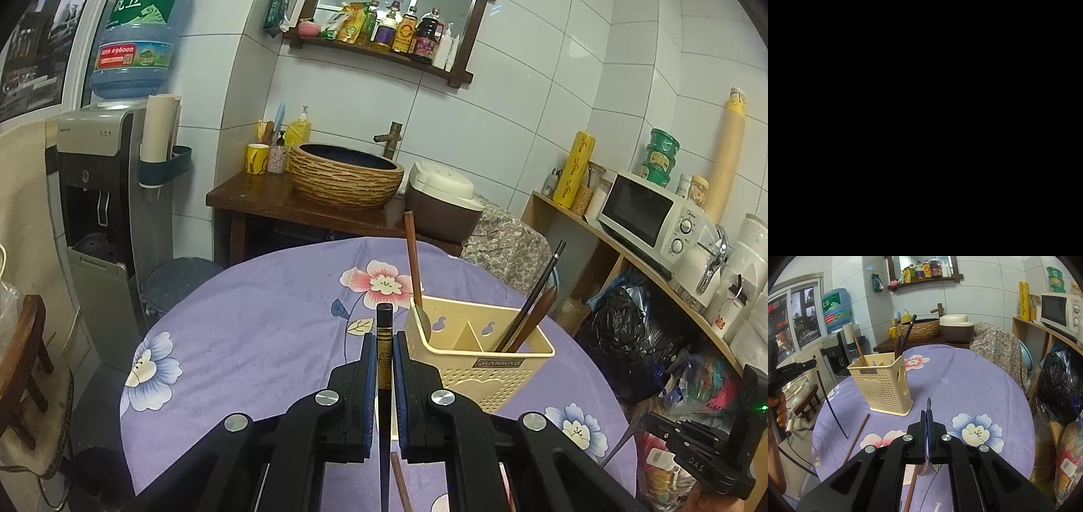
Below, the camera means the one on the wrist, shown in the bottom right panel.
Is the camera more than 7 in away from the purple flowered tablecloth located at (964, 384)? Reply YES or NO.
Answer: YES
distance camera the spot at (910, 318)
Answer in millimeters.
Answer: Estimated at 1153 mm.
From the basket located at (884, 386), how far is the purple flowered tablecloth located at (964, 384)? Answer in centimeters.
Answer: 26.0 cm or so.
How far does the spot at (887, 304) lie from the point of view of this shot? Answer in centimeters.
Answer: It's about 104.5 cm away.
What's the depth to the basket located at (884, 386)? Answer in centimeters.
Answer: Somewhere near 26.4 cm.
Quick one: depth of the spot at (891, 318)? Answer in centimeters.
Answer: Estimated at 116.0 cm.
